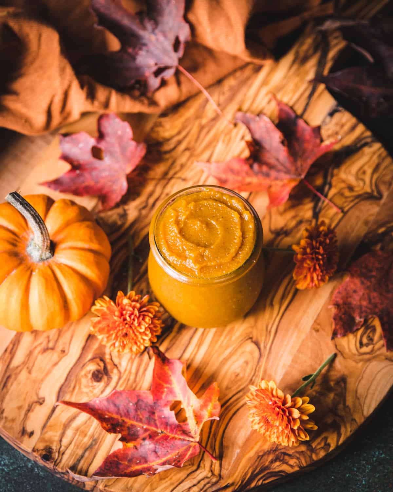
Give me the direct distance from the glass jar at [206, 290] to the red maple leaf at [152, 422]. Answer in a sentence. A straight line from the glass jar at [206, 290] to the red maple leaf at [152, 422] would be 0.102 meters long.
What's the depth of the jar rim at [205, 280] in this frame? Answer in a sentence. The distance from the camera to the jar rim at [205, 280] is 0.482 meters.
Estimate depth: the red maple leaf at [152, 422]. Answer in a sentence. The red maple leaf at [152, 422] is at a depth of 0.517 meters.
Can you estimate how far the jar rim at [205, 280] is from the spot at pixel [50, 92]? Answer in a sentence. The actual distance between the spot at pixel [50, 92] and the jar rim at [205, 280] is close to 0.218 meters.
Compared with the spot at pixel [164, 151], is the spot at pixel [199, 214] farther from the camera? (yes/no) no
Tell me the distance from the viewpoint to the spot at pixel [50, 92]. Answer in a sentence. In this image, the depth of the spot at pixel [50, 92] is roughly 0.594 meters.
